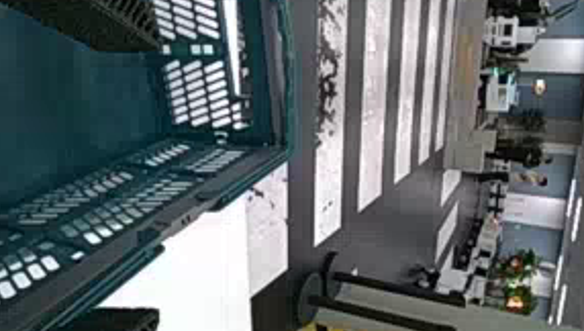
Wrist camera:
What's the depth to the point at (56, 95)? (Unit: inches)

15.1 inches.

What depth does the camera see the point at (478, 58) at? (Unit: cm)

719.4 centimetres.

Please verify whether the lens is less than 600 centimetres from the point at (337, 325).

Yes.

